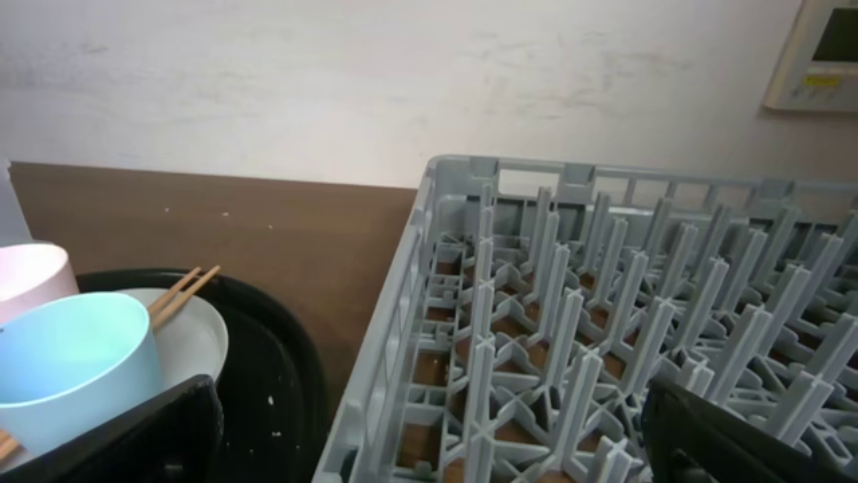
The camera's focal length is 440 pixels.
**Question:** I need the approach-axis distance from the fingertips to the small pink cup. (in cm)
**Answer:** 17.3

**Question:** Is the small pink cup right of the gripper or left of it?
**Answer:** left

